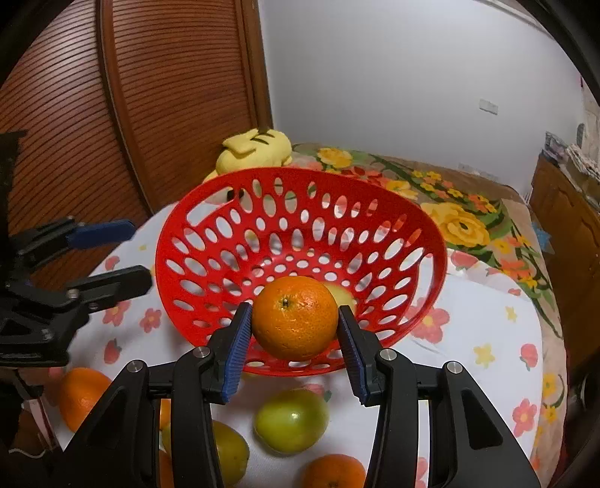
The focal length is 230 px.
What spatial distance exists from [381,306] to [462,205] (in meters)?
0.94

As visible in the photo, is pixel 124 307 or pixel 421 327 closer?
pixel 421 327

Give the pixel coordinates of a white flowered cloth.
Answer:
(488, 327)

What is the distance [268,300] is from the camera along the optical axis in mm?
109

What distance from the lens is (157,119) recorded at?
63.5 centimetres

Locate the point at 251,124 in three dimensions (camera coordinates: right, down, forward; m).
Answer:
(-0.229, -0.665, 1.097)

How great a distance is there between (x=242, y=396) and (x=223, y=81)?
114.6 centimetres

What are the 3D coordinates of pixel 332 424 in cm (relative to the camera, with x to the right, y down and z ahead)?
(3.2, 14.7, 15.0)

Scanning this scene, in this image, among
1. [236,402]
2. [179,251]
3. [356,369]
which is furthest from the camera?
[179,251]

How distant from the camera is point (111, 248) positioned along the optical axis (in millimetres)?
657

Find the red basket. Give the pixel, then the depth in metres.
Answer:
(431,240), 0.163 metres

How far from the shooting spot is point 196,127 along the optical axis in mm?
805

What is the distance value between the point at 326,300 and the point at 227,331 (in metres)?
0.05

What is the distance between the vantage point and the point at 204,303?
195 mm

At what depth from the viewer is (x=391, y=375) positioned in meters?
0.07

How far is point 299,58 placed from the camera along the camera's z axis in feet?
4.92

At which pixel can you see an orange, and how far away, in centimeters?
[294, 317], 10.2 centimeters

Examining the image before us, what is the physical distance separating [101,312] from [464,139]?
7.226 feet

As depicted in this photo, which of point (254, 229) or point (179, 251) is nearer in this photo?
point (179, 251)

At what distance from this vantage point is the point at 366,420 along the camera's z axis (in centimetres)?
14.8

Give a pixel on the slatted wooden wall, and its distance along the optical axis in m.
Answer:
(150,94), 0.561 m
